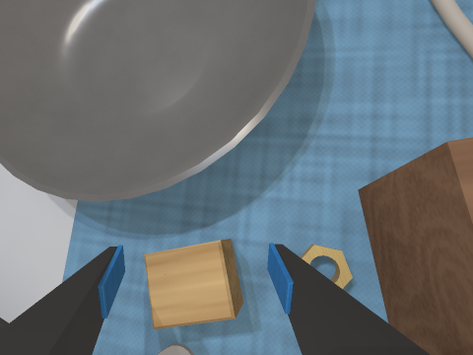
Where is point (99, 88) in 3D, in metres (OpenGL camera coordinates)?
(-0.083, 0.054, -0.166)

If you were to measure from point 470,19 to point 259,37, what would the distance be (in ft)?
0.321

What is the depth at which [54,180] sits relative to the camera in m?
0.128

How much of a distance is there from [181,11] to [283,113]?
0.288ft

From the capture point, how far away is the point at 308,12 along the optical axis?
0.119m

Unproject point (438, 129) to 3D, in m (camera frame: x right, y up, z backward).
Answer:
(0.090, 0.022, -0.140)

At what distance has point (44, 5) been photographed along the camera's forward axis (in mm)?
169

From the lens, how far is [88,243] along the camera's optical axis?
15.4 cm

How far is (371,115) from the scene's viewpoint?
0.145m

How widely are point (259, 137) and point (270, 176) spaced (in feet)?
0.071

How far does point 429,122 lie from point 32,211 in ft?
0.714

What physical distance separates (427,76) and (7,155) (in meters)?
0.206

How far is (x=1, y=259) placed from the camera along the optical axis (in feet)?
0.528

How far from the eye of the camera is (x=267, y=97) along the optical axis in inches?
4.58

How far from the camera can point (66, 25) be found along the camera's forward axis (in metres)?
0.174

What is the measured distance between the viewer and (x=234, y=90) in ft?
0.475

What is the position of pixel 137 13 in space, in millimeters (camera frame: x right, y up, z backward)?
(-62, 102, -172)
